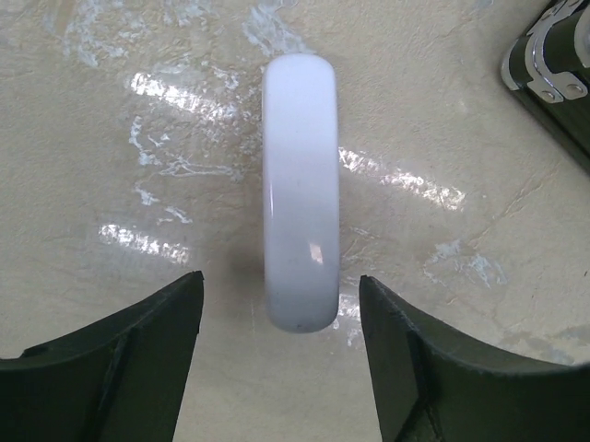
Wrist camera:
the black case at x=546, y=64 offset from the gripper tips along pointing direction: 0.057 m.
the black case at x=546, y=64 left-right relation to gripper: Right.
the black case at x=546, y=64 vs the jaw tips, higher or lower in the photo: Higher.
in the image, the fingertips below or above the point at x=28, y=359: Above.
